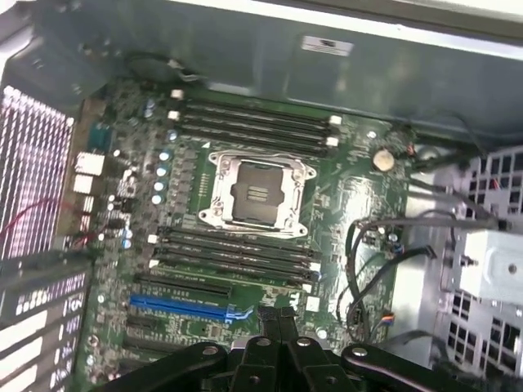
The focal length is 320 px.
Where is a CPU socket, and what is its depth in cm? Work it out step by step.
Location: (258, 187)
Opposite edges: (213, 186), (301, 199)
Size in pixels = sqrt((301 - 213)**2 + (199 - 186)**2) = 89 px
Actual size ~ 8.3 cm
Depth = focal length * actual size / size in pixels = 320 * 8.3 / 89 = 29.8 cm
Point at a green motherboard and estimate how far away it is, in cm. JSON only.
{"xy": [175, 139], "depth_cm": 30.5}
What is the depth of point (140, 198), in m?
0.30
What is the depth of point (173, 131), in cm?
30.6
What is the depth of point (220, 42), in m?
0.21
